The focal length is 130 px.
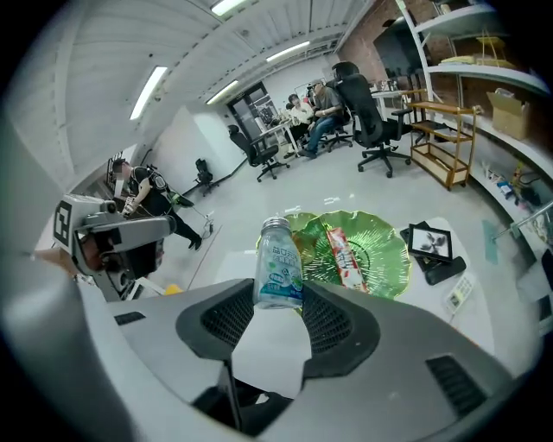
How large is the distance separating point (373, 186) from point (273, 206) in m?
1.139

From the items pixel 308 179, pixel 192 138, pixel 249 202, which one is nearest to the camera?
pixel 308 179

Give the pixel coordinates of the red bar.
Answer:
(346,257)

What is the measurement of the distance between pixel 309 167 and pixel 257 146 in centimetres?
89.7

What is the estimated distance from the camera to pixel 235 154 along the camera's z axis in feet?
14.719

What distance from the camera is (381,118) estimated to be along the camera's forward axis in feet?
2.645

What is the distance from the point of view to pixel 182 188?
446.1 cm

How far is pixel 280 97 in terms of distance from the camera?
393.1 centimetres

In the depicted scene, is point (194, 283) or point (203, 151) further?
point (203, 151)

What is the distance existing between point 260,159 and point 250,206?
852mm

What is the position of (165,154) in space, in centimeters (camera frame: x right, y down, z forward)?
(-406.0, -219.6, 356.6)

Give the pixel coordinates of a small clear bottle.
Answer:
(278,264)

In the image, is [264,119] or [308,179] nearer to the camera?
[308,179]

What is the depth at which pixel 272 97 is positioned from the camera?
3964 mm

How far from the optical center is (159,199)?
4.129 feet

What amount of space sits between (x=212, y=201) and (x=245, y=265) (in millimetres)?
3001

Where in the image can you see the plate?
(380, 249)

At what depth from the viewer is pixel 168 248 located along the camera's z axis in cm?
238.1

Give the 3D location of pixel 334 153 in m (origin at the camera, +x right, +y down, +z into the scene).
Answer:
(0.940, -1.042, 1.981)

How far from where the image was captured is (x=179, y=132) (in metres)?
3.152
